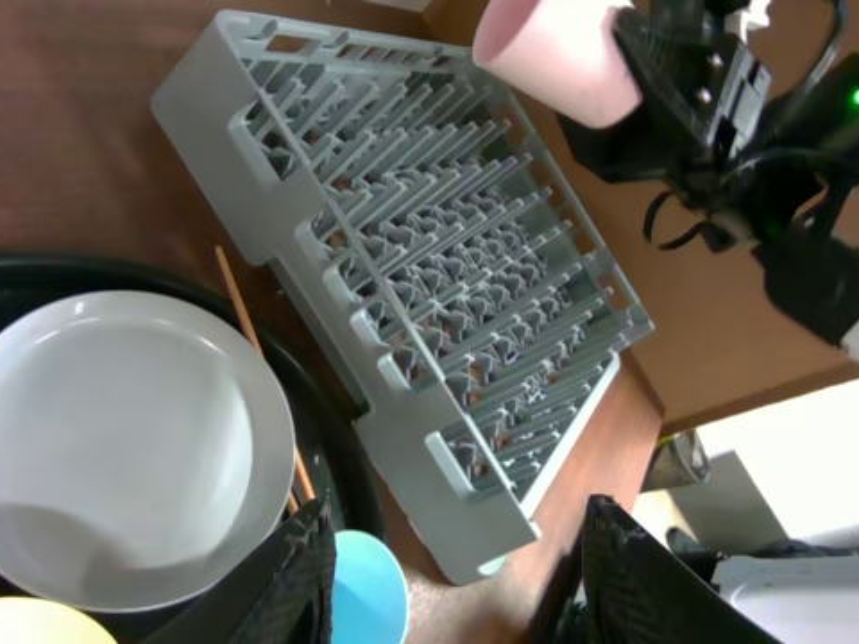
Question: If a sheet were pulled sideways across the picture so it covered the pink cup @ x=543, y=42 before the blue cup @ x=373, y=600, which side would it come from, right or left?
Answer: right

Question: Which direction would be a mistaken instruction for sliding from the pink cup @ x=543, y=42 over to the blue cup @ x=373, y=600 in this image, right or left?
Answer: right

